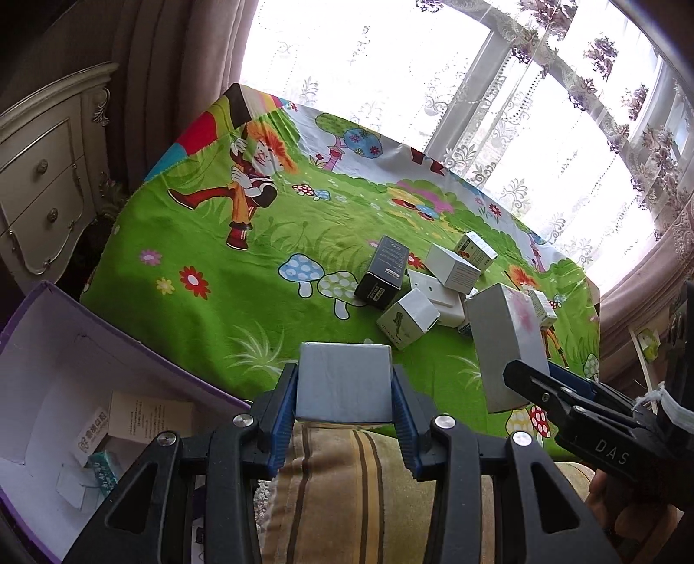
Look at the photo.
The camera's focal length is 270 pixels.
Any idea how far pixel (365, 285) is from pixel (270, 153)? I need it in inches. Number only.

11.2

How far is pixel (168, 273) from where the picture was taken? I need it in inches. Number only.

7.9

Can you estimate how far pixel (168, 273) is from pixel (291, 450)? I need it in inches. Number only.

7.0

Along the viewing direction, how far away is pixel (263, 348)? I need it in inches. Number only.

8.6

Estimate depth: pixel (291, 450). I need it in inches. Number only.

6.3

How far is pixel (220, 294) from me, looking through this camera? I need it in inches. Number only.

9.2

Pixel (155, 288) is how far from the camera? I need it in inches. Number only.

7.3

